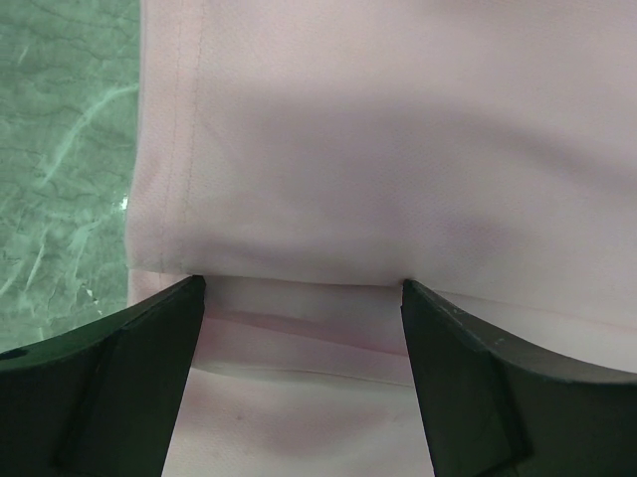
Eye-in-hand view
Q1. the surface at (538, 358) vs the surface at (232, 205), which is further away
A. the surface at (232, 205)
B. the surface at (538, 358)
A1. A.

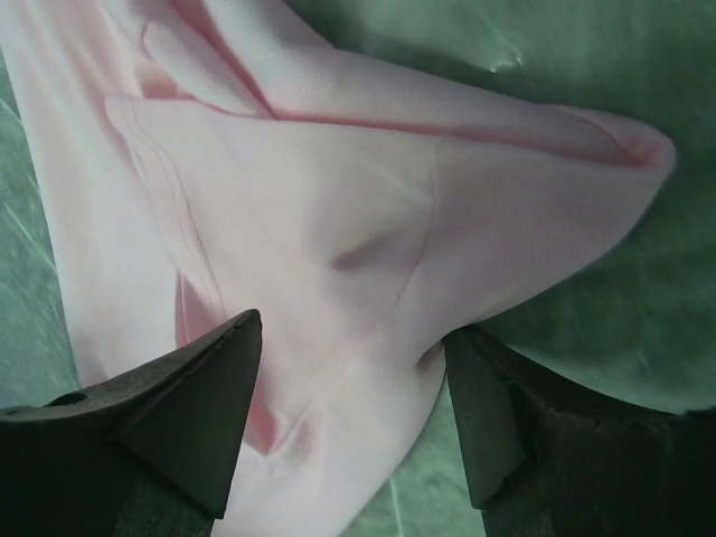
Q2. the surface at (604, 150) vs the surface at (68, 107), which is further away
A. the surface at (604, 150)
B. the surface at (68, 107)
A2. B.

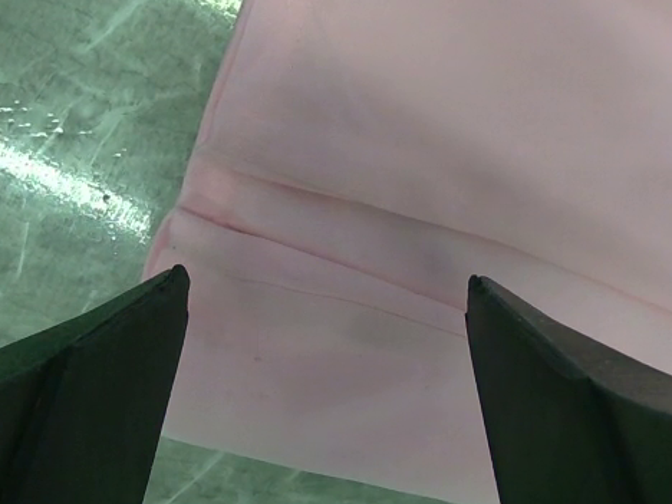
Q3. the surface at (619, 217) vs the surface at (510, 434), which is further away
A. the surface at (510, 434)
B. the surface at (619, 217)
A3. B.

